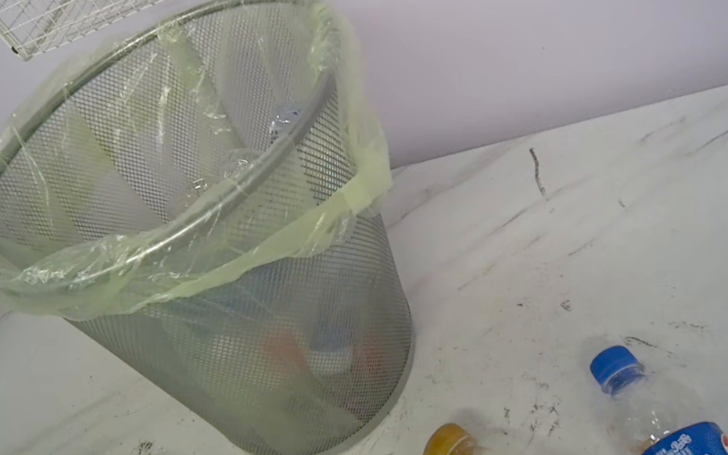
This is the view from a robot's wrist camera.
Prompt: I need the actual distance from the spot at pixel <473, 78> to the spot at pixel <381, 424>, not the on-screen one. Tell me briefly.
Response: Close to 36.1 cm.

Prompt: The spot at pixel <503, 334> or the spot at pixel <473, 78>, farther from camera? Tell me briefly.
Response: The spot at pixel <473, 78>, I'd say.

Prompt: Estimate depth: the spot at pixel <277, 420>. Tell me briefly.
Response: Estimated at 38.2 cm.

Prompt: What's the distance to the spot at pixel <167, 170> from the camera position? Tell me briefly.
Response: About 45.9 cm from the camera.

